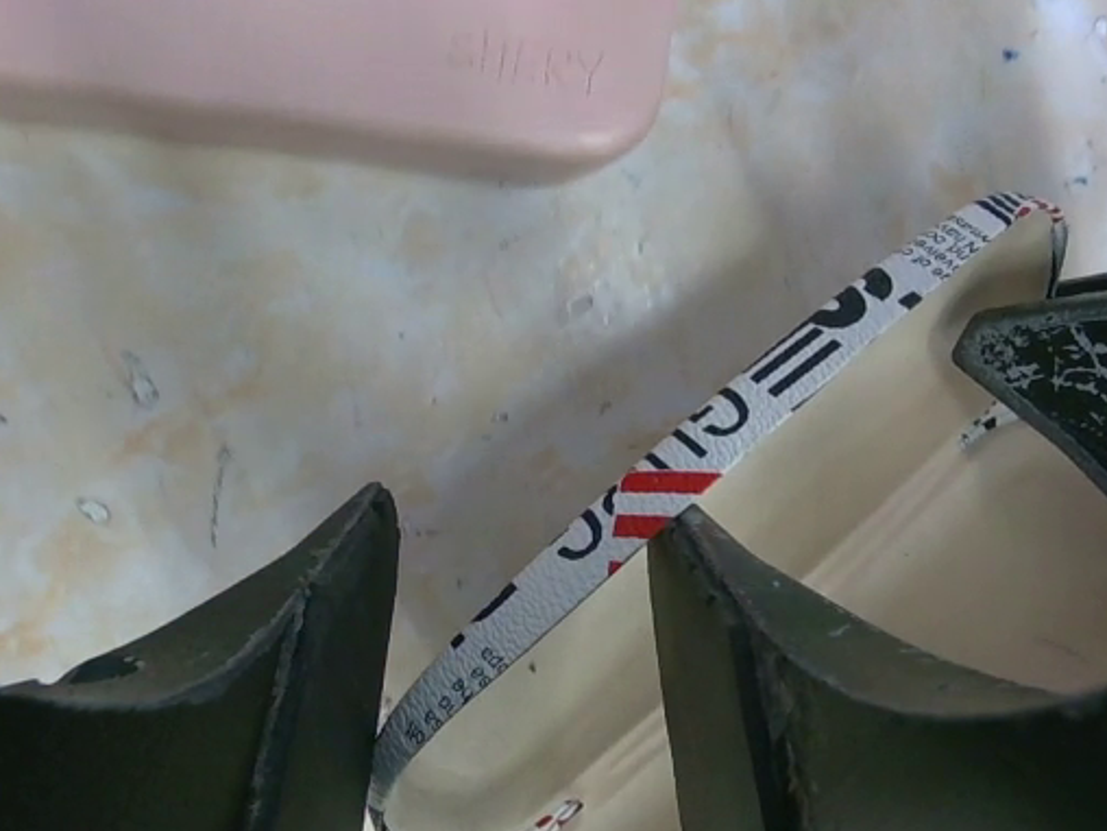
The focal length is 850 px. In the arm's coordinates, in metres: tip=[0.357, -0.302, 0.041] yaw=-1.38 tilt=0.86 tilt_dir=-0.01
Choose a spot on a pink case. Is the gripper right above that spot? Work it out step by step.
Pink case: pixel (456, 22)
Going straight down, the gripper lands at: (524, 510)
Error right in the picture: about -0.013 m
Error up in the picture: about 0.080 m
Picture right, in the arm's axes = (cos(yaw), sin(yaw)) = (cos(-1.38), sin(-1.38)) = (0.190, -0.982)
Picture up, in the arm's axes = (-sin(yaw), cos(yaw)) = (0.982, 0.190)
Move = error right * picture right + error up * picture up = -0.013 * (0.190, -0.982) + 0.080 * (0.982, 0.190) = (0.076, 0.028) m
New position = tip + move = (0.357, -0.302) + (0.076, 0.028) = (0.433, -0.274) m
Distance to move = sqrt(0.076^2 + 0.028^2) = 0.081 m
Lined up (within 0.02 m)? 0.081 >= 0.02, so no
